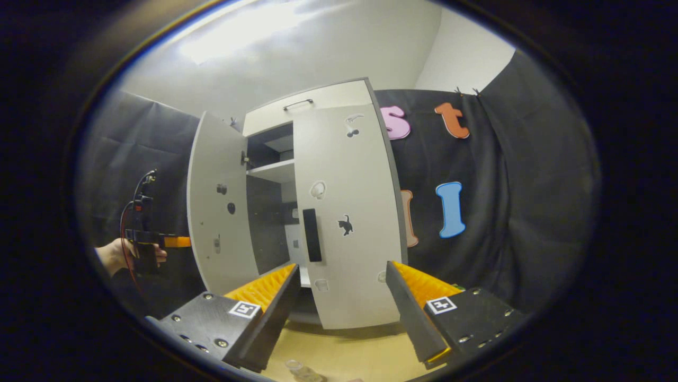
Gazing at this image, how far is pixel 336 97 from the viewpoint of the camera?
19.84 inches

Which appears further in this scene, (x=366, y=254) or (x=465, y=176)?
(x=465, y=176)

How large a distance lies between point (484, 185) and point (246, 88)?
272.2 centimetres

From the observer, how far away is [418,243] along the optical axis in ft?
2.455

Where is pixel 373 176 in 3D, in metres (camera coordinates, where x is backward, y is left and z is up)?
(-0.440, -0.091, 0.055)

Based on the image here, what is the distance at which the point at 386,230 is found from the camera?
41.9 centimetres

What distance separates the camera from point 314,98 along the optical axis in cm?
52.2

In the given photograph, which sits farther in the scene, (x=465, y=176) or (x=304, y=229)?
(x=465, y=176)

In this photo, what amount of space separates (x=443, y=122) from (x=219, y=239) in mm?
1171

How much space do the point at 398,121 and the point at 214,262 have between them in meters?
1.018

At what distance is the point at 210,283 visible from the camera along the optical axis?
281mm

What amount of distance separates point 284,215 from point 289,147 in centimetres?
37.7

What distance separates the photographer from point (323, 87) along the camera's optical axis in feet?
1.723

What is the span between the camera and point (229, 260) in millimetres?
383

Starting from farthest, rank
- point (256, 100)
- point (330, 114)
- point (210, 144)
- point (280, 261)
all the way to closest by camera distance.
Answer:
point (256, 100)
point (280, 261)
point (330, 114)
point (210, 144)

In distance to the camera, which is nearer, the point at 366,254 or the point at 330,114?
the point at 366,254

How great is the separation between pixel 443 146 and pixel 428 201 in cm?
34.9

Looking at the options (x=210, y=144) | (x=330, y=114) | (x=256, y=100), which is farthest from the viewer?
(x=256, y=100)

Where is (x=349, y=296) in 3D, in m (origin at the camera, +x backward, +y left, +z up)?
(-0.405, -0.032, -0.326)

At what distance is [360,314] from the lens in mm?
389

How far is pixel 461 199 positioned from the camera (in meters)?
0.715

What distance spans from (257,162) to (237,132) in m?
0.167

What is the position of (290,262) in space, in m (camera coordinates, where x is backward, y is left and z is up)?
(-0.751, 0.236, -0.373)
